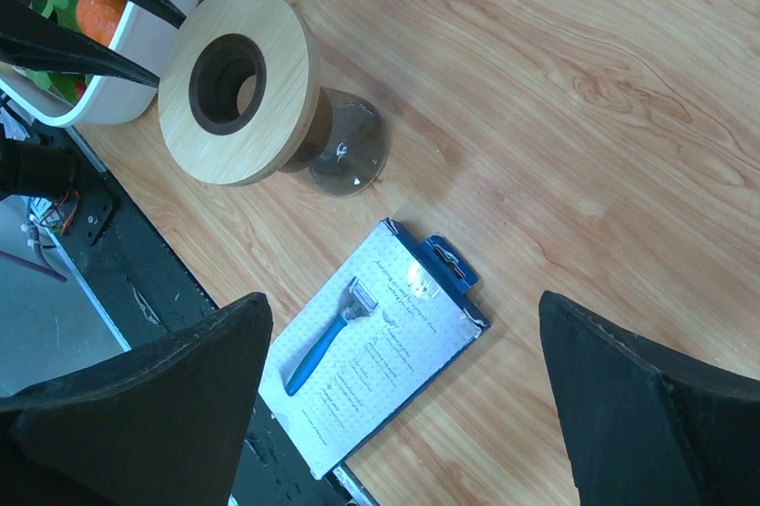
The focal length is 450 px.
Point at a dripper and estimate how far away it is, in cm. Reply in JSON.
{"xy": [292, 116], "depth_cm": 25.0}
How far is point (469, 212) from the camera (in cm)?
35.6
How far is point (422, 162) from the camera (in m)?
0.37
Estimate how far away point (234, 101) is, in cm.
29.0
